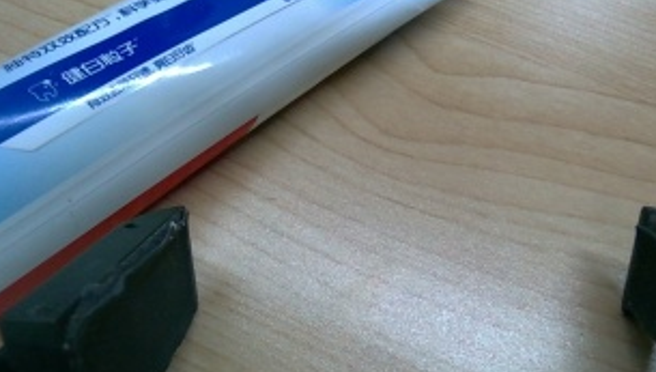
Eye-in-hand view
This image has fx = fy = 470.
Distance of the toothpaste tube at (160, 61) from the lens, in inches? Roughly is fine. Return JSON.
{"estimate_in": 4}
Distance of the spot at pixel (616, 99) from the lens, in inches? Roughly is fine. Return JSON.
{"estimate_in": 5}
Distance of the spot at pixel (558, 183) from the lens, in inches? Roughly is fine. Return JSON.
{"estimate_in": 4}
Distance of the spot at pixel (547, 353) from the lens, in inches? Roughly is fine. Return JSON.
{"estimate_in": 4}
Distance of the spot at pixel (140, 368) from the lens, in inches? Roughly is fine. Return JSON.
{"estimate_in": 3}
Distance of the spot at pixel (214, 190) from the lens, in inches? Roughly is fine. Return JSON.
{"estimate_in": 5}
